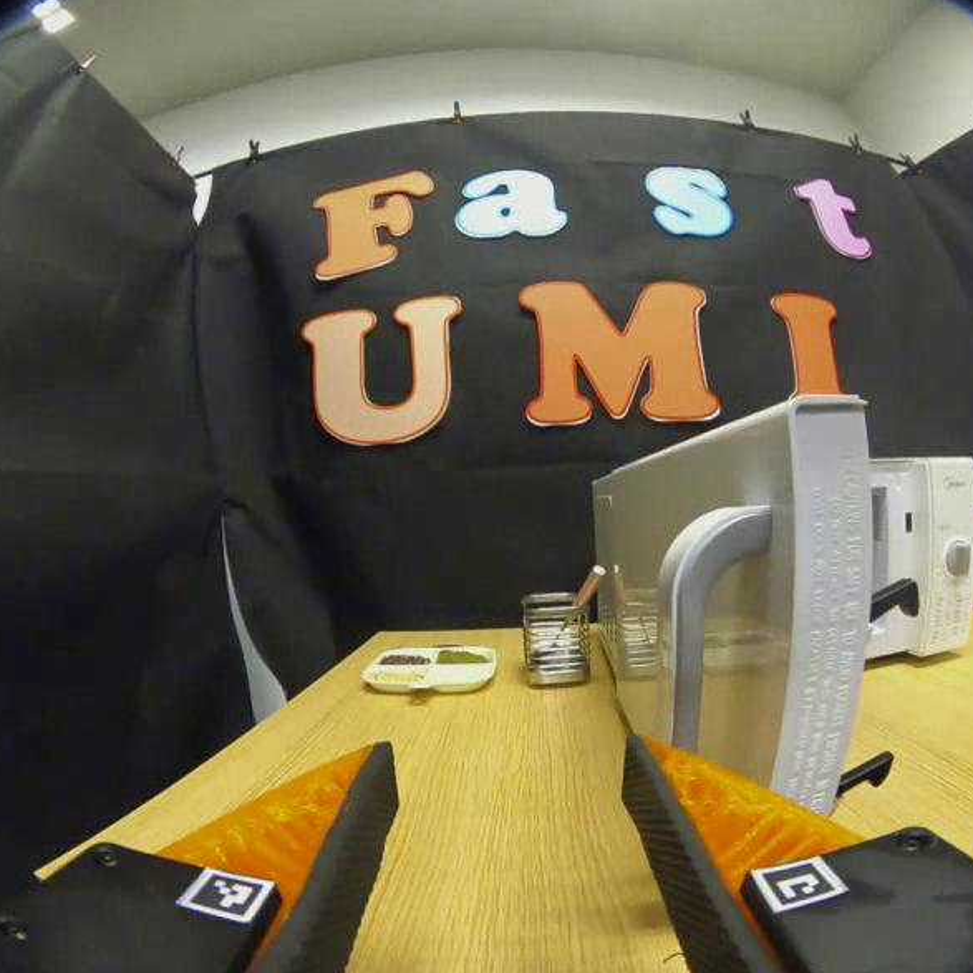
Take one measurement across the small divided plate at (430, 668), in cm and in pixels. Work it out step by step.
True span ≈ 16.4 cm
Edges: (363, 669), (496, 669)
Span in pixels = 496 - 363 = 133 px
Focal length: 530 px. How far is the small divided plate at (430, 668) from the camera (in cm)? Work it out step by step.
Depth = focal length * true span / span in pixels = 530 * 16.4 / 133 = 65.4 cm
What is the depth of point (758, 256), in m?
0.886
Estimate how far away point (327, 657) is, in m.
1.071
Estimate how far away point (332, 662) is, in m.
1.075
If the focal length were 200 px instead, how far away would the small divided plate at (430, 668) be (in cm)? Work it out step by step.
Depth = focal length * true span / span in pixels = 200 * 16.4 / 133 = 24.7 cm
